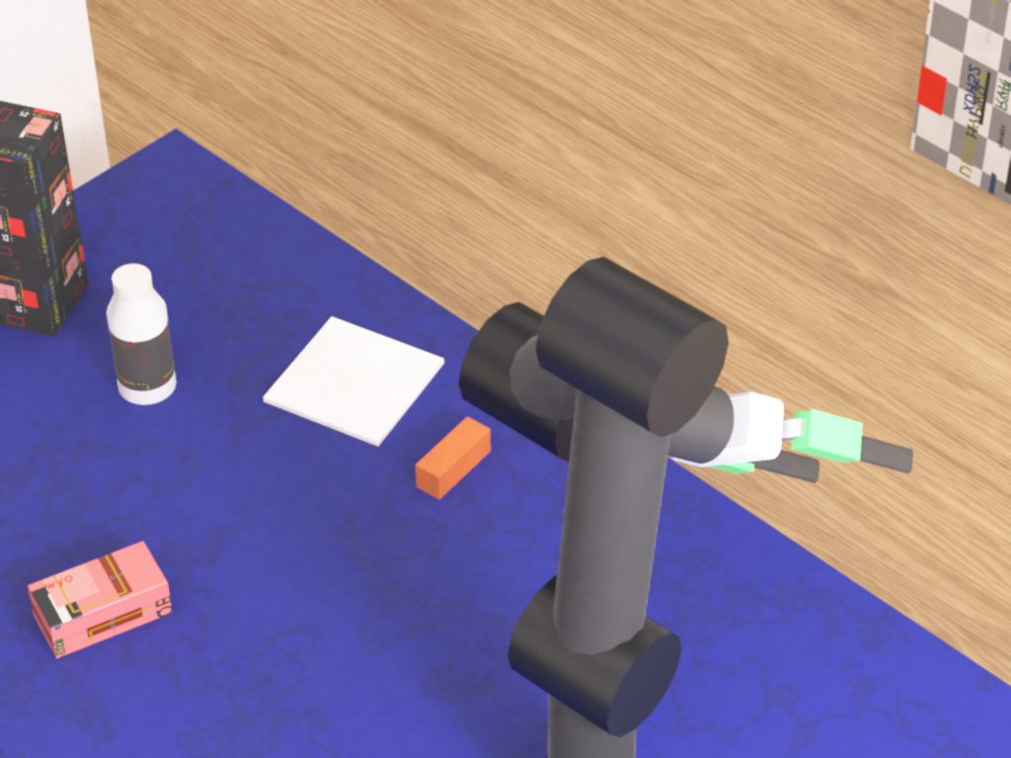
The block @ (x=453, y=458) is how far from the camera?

1.99 m.

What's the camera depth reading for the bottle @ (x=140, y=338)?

2.01 m.

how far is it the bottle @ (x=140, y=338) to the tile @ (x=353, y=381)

0.18 m.

